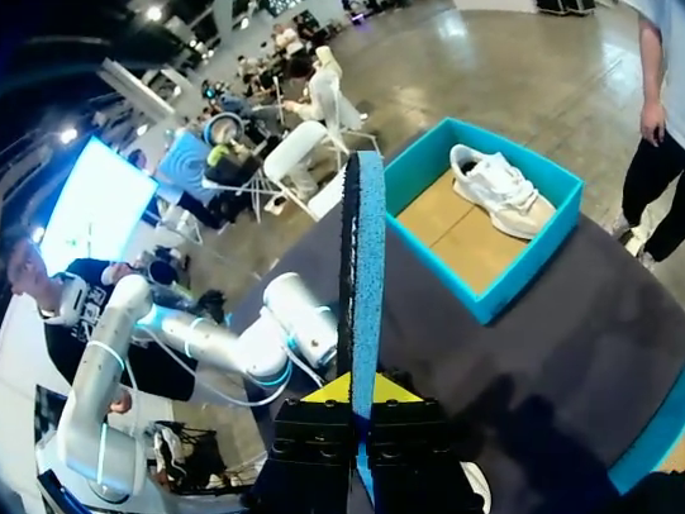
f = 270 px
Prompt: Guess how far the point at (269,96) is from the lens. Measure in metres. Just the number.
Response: 4.082

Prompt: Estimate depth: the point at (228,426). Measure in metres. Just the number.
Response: 1.736

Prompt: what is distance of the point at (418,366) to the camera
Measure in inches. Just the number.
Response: 18.9

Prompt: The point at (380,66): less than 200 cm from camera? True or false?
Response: False

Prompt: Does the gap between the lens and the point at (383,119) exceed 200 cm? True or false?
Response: True

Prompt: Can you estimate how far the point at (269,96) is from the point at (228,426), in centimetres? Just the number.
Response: 489.7

